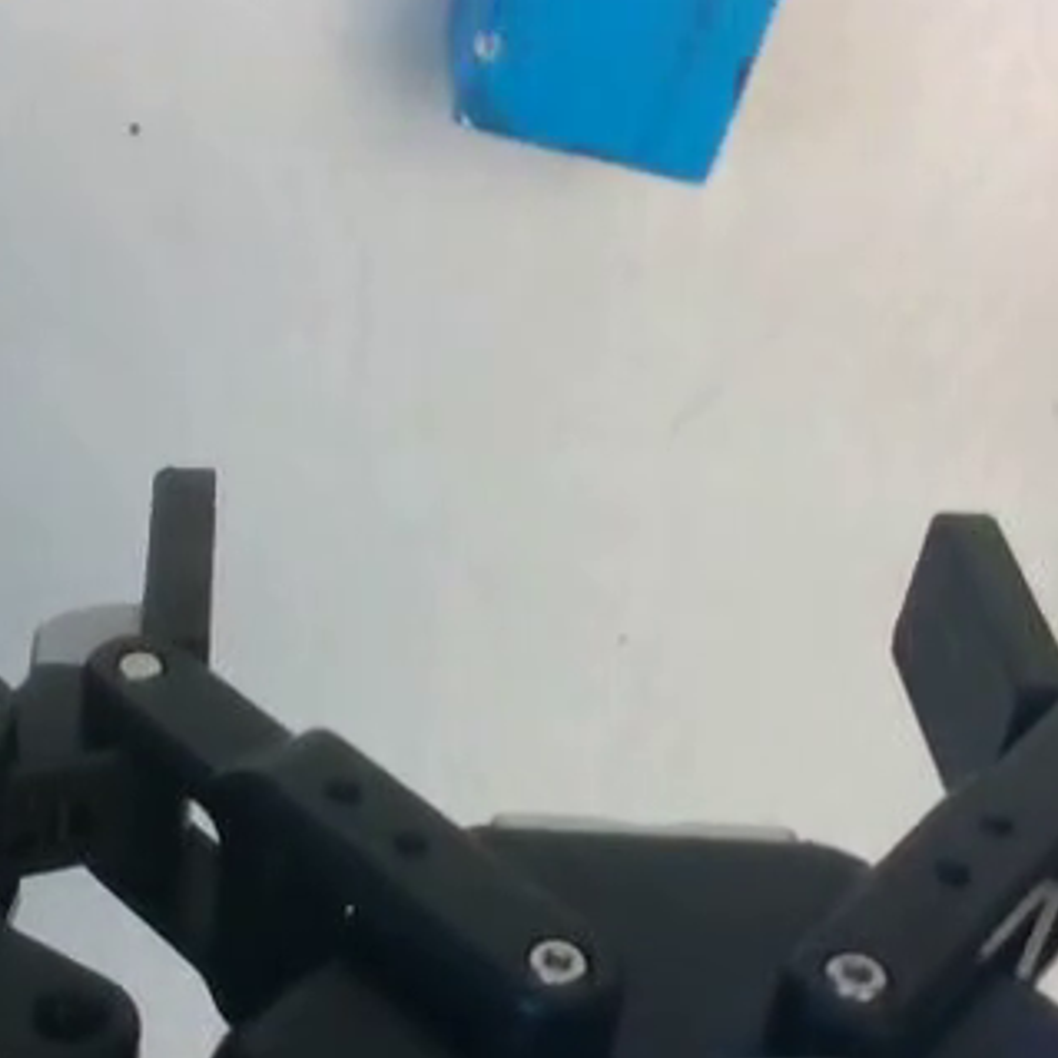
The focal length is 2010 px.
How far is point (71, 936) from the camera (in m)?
0.579
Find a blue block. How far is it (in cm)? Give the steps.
Position in the image: (618, 64)
Endpoints: (452, 79), (747, 79)
Size in pixels = 747 − 452 = 295 px
Real size ≈ 5.3 cm
Depth = focal length × real size ÷ size in pixels = 2010 × 5.3 ÷ 295 = 36.1 cm
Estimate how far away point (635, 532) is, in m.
0.483
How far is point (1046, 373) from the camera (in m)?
0.453
